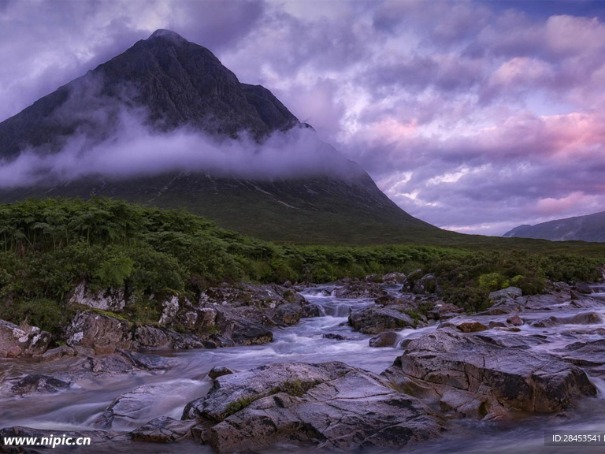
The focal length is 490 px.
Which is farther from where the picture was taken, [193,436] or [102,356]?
[102,356]

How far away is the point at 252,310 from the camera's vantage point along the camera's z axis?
21.0m

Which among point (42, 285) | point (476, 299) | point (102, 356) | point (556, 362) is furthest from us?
point (476, 299)

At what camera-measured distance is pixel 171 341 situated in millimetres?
17145

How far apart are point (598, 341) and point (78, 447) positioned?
1235 centimetres

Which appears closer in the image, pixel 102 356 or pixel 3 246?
pixel 102 356

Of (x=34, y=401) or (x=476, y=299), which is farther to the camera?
(x=476, y=299)

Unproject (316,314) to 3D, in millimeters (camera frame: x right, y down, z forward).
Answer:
(693, 4272, 24120)

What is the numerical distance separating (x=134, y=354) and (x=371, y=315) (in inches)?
377

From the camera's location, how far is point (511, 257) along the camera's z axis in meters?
30.2

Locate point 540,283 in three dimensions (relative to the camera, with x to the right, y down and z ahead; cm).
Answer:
(1261, 299, 2543)

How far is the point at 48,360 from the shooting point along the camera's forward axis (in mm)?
14288

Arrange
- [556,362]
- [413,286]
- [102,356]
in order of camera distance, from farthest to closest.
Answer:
[413,286], [102,356], [556,362]

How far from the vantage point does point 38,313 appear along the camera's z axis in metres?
16.0

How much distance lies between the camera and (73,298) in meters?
17.6

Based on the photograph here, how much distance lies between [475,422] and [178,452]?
17.2 ft

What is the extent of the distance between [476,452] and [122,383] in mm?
8931

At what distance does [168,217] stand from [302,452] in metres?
21.9

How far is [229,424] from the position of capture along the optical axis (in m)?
8.28

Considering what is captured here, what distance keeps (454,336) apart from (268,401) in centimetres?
552

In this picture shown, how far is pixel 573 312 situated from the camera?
2053 centimetres

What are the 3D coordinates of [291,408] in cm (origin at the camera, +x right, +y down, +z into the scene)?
(-18, 317, 862)

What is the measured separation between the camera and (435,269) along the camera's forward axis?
31.2 metres
